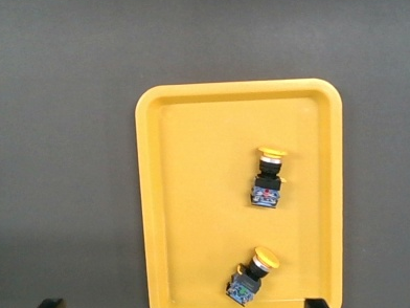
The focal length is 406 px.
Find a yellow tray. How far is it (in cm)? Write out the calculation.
Position in the image: (150, 231)
Opposite edges: (141, 208), (342, 201)
Size in the image = √((342 - 141)² + (208 - 201)²) = 201 px
Physical size ≈ 26.9 cm
Depth = focal length × physical size / size in the image = 406 × 26.9 / 201 = 54.3 cm
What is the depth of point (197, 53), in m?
0.540
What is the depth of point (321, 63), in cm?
53.4
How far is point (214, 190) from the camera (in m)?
0.564
